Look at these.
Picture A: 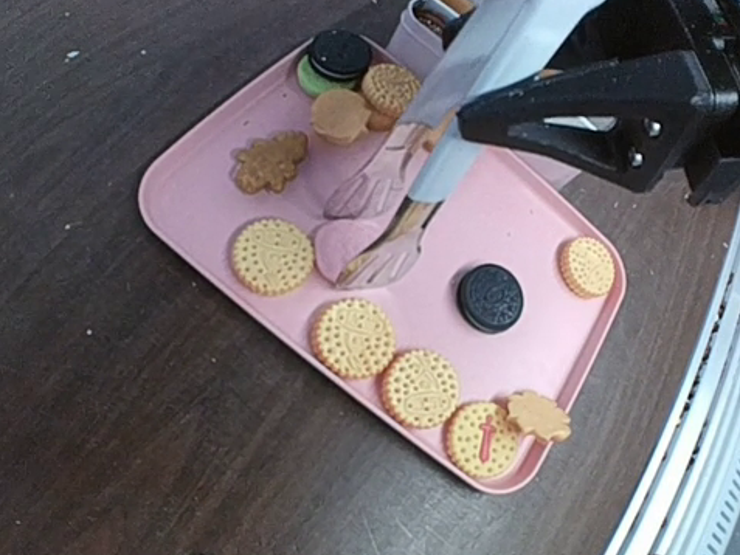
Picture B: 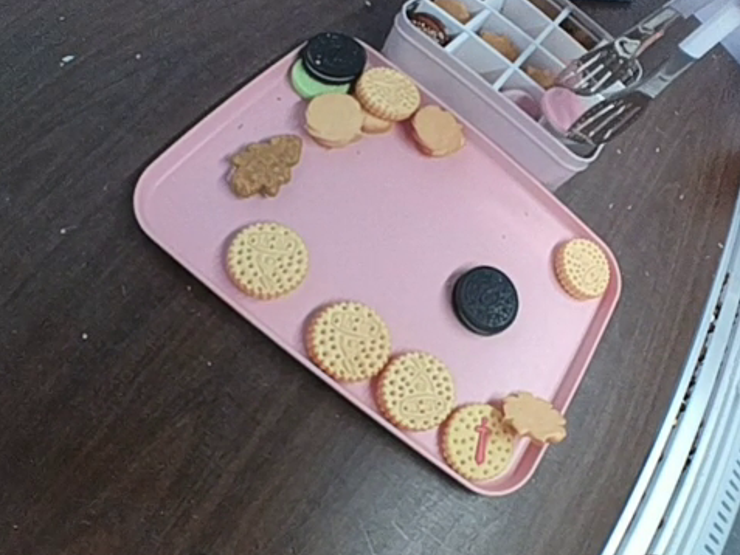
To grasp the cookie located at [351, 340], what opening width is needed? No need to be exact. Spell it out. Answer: Five centimetres.
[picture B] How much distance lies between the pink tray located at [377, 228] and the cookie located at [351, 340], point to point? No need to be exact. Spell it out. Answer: Eight centimetres.
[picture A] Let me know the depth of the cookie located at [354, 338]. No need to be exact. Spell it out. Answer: Thirty centimetres.
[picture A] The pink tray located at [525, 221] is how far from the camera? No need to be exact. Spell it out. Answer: Thirty-eight centimetres.
